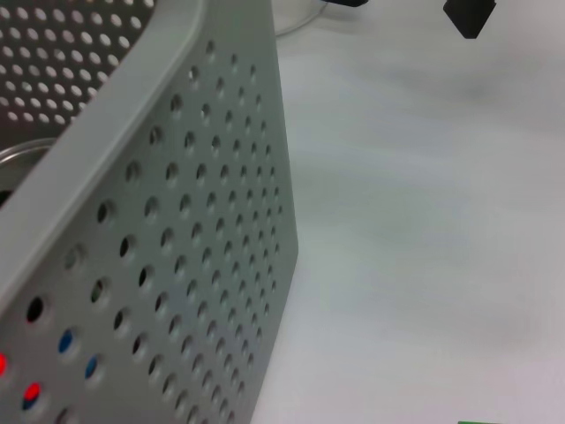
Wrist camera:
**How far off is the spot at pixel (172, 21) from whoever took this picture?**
Estimated at 10.1 centimetres.

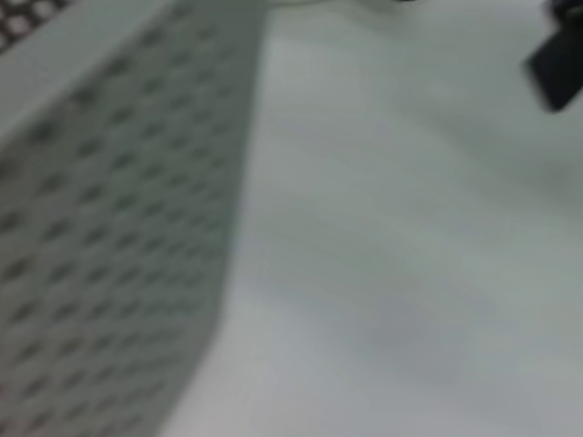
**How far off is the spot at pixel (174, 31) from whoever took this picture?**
Estimated at 17.4 centimetres.

